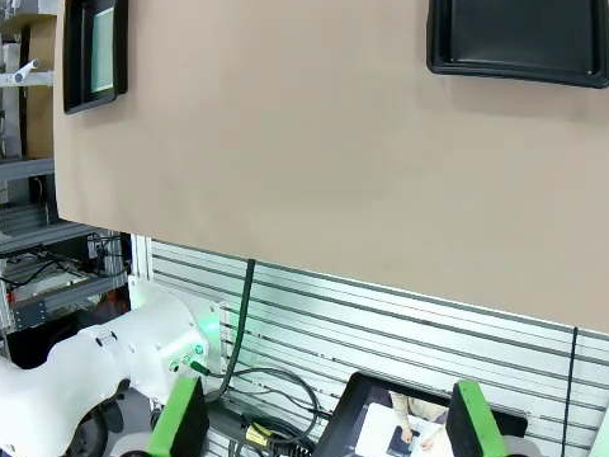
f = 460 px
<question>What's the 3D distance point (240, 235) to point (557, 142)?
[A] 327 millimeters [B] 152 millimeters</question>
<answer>A</answer>
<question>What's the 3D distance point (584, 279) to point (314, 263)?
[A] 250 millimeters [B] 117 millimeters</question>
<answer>A</answer>
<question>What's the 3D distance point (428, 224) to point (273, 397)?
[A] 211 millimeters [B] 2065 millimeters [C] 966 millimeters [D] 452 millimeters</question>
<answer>D</answer>
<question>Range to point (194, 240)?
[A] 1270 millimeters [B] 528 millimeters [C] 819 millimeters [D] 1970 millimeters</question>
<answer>B</answer>
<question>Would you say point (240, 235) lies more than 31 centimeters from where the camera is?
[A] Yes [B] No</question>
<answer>A</answer>
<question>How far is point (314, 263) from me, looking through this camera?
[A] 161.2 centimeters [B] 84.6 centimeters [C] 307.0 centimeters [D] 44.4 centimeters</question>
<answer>D</answer>
